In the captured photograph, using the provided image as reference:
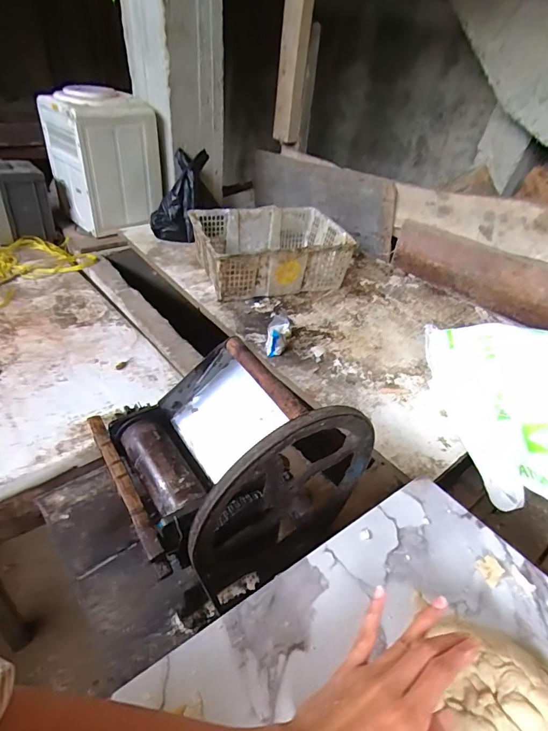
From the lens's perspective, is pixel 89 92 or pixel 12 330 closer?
pixel 12 330

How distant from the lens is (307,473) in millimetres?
481

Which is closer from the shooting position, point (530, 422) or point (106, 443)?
point (106, 443)

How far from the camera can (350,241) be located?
1.291 meters

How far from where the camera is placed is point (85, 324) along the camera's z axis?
116.5 cm

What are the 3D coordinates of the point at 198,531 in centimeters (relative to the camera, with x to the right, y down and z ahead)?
(-7.5, 16.5, 40.8)

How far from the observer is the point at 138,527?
1.462 feet

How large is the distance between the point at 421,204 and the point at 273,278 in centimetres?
64.2

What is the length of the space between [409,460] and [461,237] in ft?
2.996

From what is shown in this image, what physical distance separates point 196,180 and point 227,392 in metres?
1.247

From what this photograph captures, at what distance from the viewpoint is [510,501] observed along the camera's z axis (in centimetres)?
73.3

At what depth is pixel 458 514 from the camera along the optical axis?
49.5cm

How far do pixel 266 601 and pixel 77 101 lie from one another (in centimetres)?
163.5

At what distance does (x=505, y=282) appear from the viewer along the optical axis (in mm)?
1329

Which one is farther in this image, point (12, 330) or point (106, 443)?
point (12, 330)

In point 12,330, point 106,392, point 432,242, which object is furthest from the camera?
point 432,242

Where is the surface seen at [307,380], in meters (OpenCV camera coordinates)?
(0.082, 0.036, 1.004)

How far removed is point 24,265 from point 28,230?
377 mm

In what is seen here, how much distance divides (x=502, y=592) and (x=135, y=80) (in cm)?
184.7

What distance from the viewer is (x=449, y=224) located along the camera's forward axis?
56.28 inches

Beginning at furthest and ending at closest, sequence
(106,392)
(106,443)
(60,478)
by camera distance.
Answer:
(106,392) > (60,478) > (106,443)

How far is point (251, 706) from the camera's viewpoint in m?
0.335

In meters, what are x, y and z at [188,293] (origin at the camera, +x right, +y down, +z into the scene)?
(-0.261, -0.220, 1.262)
